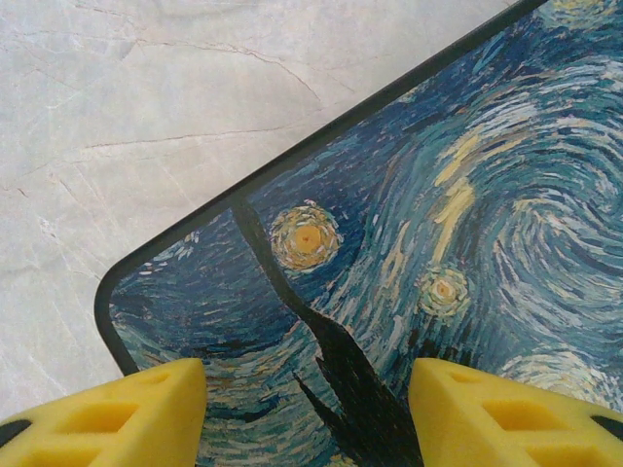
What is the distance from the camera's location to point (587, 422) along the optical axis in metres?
0.061

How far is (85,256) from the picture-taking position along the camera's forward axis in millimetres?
188

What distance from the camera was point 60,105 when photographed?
19.1cm

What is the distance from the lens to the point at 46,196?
7.52 inches

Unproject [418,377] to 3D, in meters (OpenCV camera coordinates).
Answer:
(0.026, 0.033, 0.089)

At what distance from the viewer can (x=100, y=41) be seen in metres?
0.190

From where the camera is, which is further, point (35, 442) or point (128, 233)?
point (128, 233)

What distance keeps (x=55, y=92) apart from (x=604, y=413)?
24.2 cm

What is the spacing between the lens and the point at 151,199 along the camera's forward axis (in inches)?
7.33

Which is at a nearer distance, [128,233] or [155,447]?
[155,447]

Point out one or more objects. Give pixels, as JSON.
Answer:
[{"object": "night-sky lid", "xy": [467, 194]}]

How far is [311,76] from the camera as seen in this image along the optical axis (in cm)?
18.2

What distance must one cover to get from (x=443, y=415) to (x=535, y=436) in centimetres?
1.8

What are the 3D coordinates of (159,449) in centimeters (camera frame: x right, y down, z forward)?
(-2.5, 3.7, 6.6)

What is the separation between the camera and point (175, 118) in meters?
0.186

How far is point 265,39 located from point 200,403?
0.538 feet

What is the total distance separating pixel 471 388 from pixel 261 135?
0.144 meters
